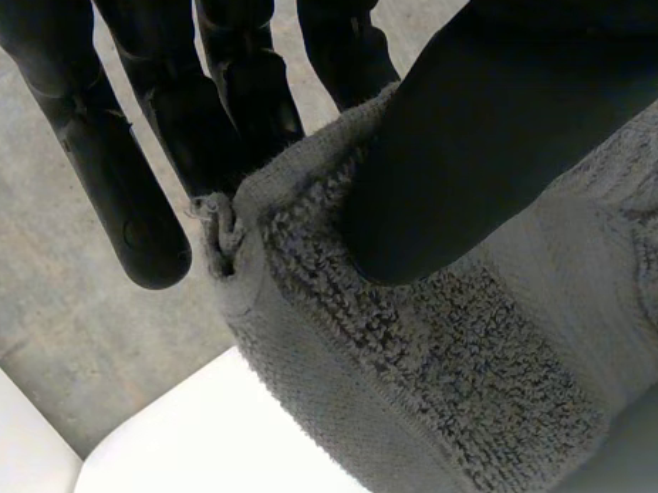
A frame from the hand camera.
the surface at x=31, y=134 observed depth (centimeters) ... 56.5
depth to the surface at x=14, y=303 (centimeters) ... 58.0
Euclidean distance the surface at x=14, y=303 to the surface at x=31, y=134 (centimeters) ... 17.9
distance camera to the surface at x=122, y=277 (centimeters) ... 60.5
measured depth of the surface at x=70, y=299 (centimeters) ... 59.4
